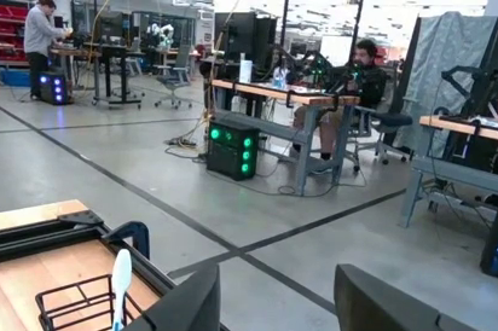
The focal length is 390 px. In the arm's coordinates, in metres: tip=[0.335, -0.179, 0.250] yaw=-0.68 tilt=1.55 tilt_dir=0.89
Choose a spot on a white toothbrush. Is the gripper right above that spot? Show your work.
White toothbrush: pixel (122, 265)
Going straight down, the gripper lands: below the image
Error right in the image ≈ -0.097 m
Error up in the image ≈ 0.168 m
Image right, in the arm's axes = (cos(yaw), sin(yaw)) = (cos(-0.68), sin(-0.68)) = (0.778, -0.629)
Image up, in the arm's axes = (-sin(yaw), cos(yaw)) = (0.629, 0.778)
Move = error right × image right + error up × image up = -0.097 × (0.778, -0.629) + 0.168 × (0.629, 0.778) = (0.030, 0.192) m
Goal = tip + move = (0.335, -0.179) + (0.030, 0.192) = (0.365, 0.013) m
Length of the move = √(0.030² + 0.192²) = 0.194 m
Lined up (within 0.02 m)? 0.194 ≥ 0.02, so no
